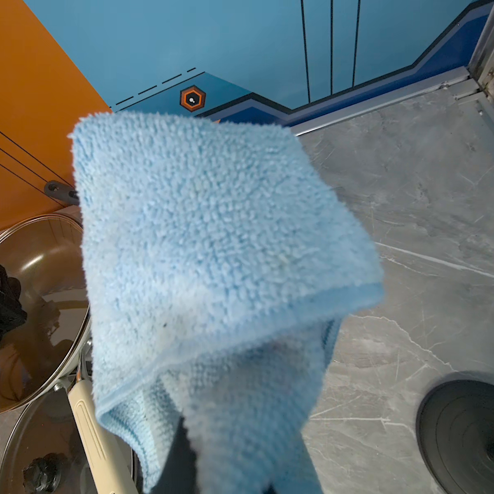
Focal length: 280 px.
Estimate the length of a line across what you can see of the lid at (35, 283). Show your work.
Real size: about 30.1 cm
Endpoints: (31, 219), (44, 391)
Size in the image = sqrt((44 - 31)^2 + (391 - 219)^2) = 172 px
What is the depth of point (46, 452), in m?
0.431
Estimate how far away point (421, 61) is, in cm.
45.0
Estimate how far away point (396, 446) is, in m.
0.304
